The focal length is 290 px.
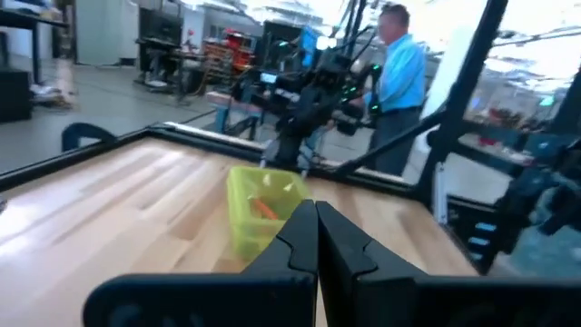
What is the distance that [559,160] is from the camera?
0.692m

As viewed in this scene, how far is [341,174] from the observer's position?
2.486 feet

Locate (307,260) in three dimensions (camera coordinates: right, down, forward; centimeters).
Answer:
(0.3, 2.0, 6.4)

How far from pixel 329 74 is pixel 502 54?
0.682 m

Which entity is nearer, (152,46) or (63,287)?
(63,287)

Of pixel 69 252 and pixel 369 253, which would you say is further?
pixel 69 252

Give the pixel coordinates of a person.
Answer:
[399, 73]

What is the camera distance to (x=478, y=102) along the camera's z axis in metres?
0.861

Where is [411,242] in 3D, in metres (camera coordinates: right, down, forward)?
(0.215, 0.139, 0.531)

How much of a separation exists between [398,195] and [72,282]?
68.4cm

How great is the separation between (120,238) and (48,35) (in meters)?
5.362

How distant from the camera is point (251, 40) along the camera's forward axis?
4038mm

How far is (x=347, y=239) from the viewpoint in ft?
0.245

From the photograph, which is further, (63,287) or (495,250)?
(495,250)

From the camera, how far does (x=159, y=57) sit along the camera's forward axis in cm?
474.0

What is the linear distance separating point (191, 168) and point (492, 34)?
762 mm

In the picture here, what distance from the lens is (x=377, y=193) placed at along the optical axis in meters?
0.740

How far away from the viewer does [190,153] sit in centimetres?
71.0
